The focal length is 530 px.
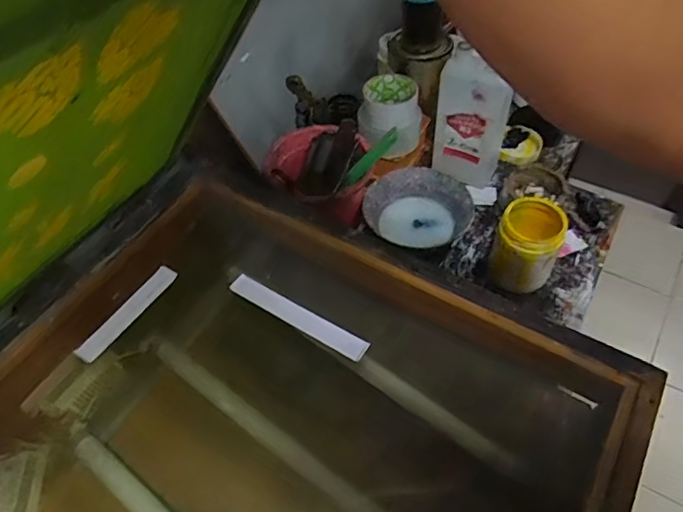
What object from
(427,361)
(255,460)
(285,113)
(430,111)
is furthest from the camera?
(285,113)

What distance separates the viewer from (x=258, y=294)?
22.04 inches

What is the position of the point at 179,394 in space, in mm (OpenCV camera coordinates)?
(-184, 158, 600)

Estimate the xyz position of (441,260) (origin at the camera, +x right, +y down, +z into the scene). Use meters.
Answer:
(0.146, 0.007, 0.764)

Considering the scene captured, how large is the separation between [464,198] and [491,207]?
74 millimetres

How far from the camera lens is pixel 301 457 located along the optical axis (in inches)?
21.83

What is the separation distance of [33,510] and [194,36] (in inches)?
20.33

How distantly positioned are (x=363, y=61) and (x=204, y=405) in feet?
2.631

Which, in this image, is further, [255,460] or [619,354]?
[255,460]

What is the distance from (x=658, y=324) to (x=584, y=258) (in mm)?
1076

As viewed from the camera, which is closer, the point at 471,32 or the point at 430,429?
the point at 471,32

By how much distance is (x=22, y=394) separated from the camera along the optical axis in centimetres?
60.0

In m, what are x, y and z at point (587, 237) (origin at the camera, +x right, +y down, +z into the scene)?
(0.360, -0.027, 0.770)

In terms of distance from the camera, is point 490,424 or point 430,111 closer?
point 490,424

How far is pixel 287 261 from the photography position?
2.329 ft

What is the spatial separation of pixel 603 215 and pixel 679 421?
2.880ft

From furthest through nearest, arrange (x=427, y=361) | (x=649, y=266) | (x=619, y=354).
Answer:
(x=649, y=266) → (x=427, y=361) → (x=619, y=354)

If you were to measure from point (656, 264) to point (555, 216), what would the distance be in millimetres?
1006

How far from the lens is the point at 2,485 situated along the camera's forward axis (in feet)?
1.807

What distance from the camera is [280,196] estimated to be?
67.7cm

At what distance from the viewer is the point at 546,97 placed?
252 millimetres

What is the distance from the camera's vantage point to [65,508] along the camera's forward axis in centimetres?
59.4

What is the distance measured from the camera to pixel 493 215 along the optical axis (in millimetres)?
820
